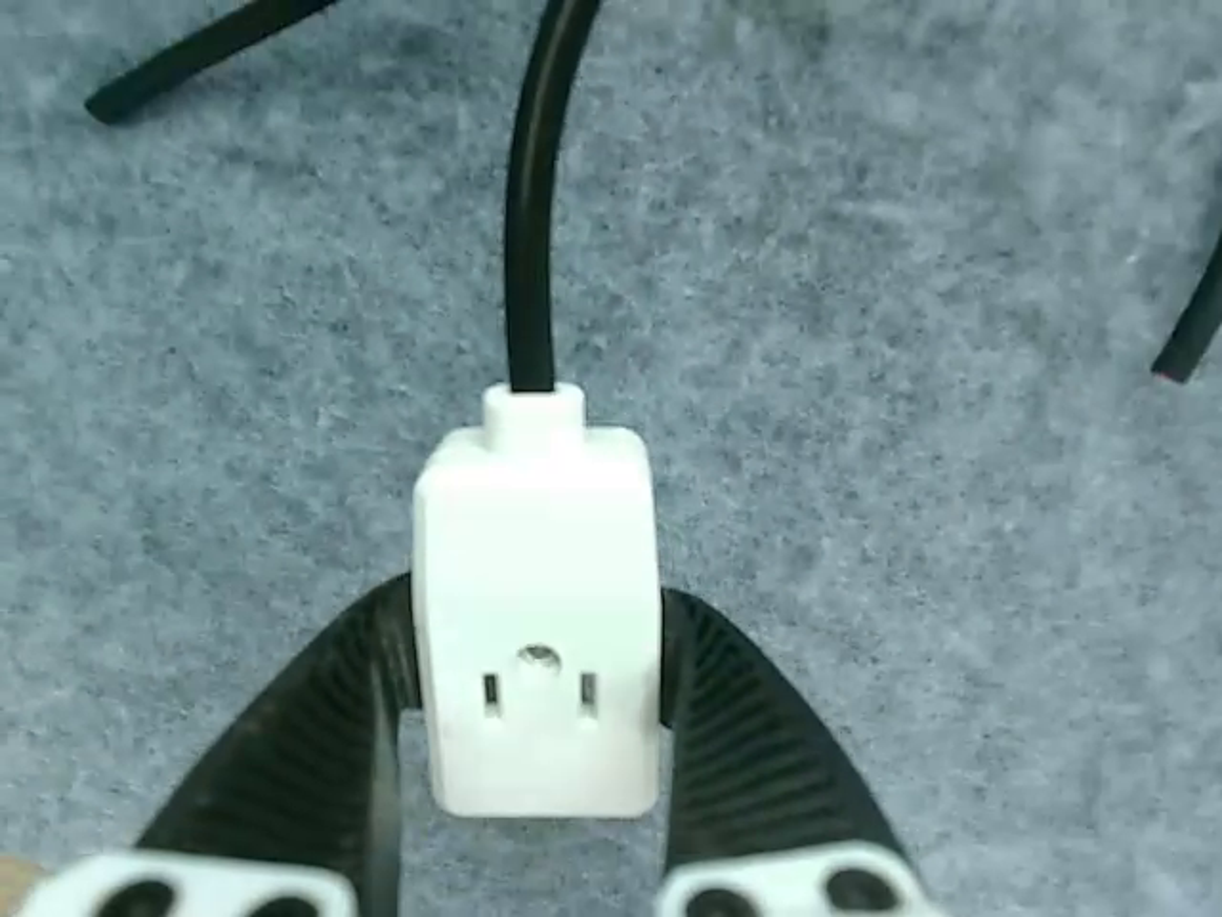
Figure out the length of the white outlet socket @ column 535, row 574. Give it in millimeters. 58
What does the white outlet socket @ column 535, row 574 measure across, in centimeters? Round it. 3
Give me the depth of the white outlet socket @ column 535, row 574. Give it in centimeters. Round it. 11
